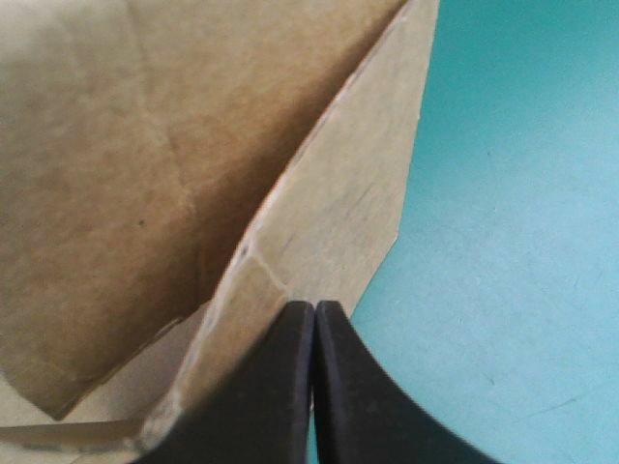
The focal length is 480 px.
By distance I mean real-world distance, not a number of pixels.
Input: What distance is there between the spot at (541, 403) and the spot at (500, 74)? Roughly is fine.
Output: Approximately 7 in.
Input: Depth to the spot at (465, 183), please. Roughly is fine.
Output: About 11 in.
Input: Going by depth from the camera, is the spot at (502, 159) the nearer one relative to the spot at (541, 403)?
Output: no
